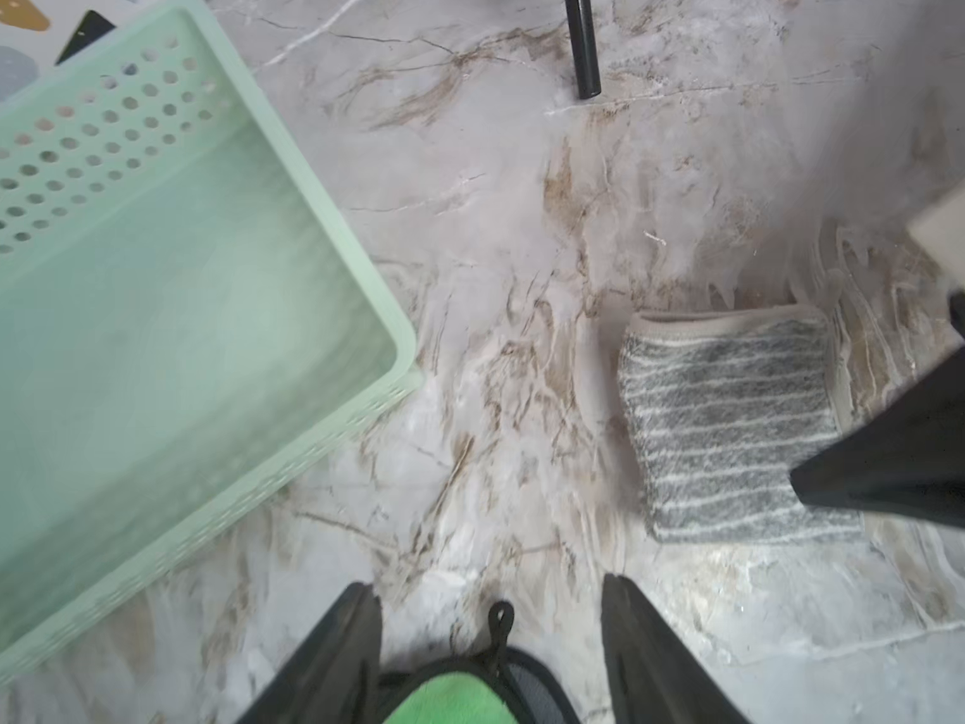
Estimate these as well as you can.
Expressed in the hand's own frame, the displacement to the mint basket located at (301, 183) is 9.7 cm left, 6.5 cm up and 16.8 cm forward.
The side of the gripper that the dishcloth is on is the right.
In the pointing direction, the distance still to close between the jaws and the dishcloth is 16.0 cm.
